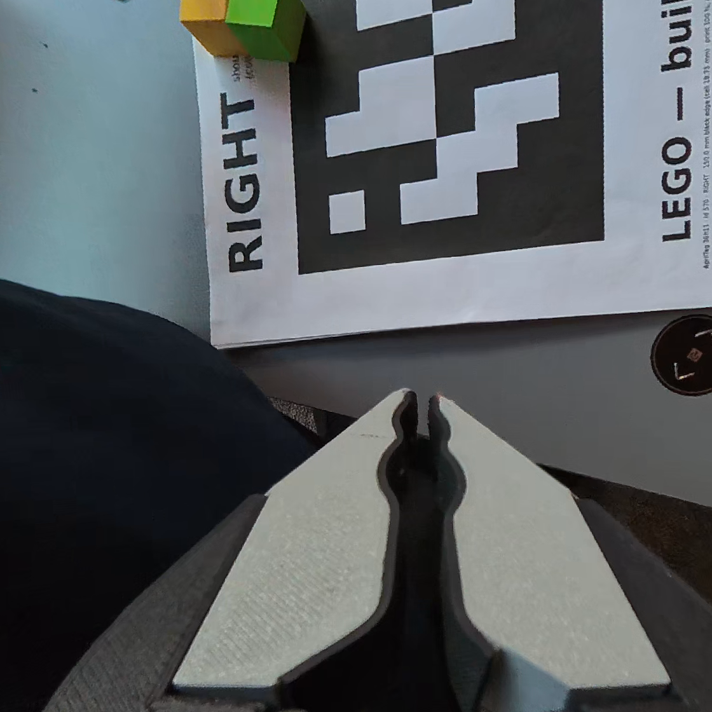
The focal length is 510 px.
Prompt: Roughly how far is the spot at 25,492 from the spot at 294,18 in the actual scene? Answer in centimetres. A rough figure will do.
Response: Straight line: 25 centimetres.

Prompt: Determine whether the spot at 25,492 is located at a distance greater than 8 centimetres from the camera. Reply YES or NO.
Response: YES

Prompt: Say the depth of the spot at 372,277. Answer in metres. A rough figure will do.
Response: It's roughly 0.27 metres from the lens.

